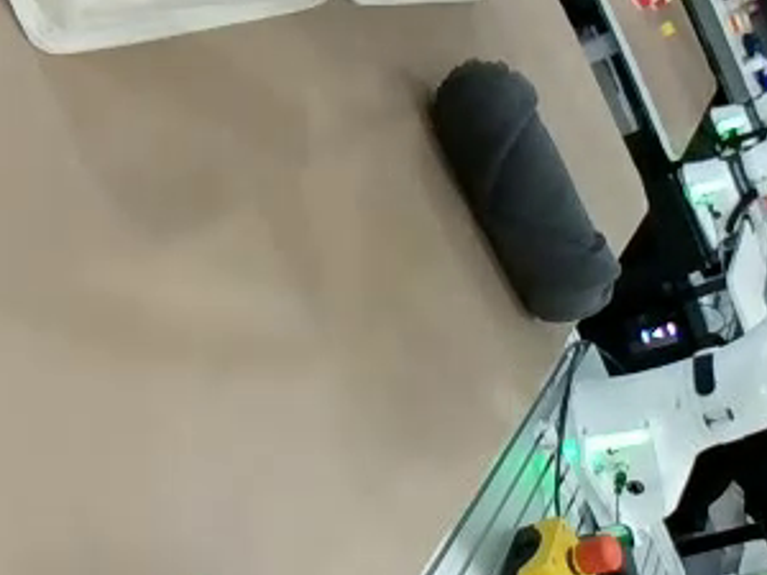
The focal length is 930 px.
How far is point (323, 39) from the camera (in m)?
0.582
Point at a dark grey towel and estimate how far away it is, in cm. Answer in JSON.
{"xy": [561, 267], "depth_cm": 69.2}
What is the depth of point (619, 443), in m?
1.072
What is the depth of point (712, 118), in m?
2.578
